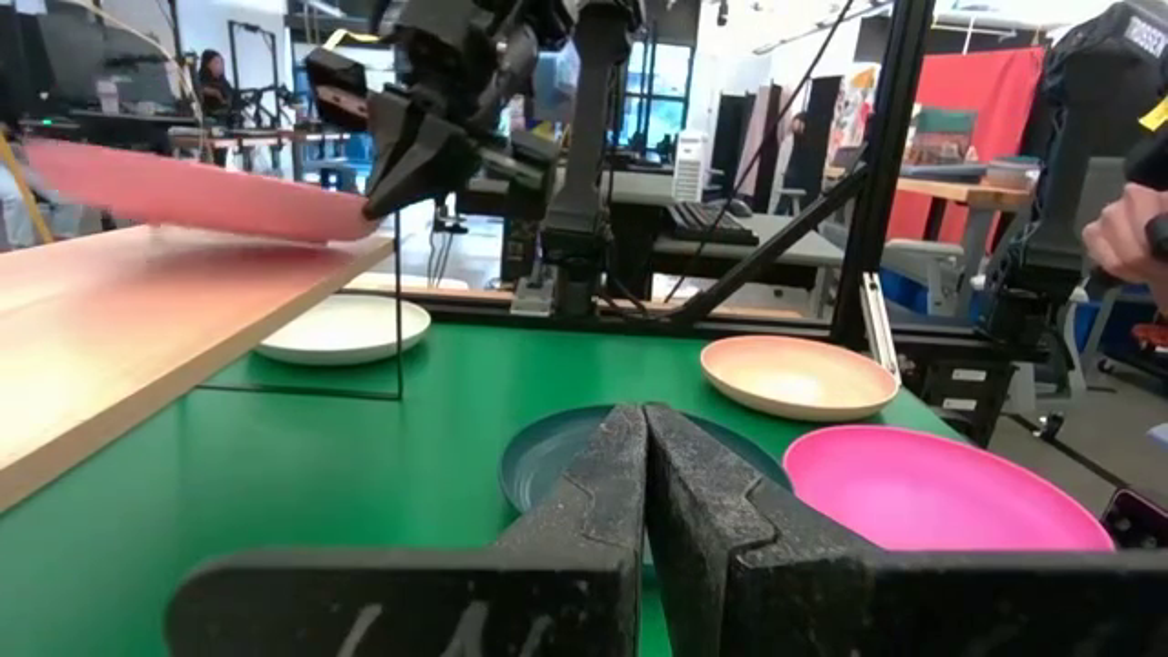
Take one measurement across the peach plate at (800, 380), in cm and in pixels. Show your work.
Actual size ≈ 19.4 cm
Edges: (702, 365), (895, 393)
Size in the image = √((895 - 702)² + (393 - 365)²) = 195 px
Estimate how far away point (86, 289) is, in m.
0.310
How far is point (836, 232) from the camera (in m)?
1.131
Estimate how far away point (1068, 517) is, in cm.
39.6
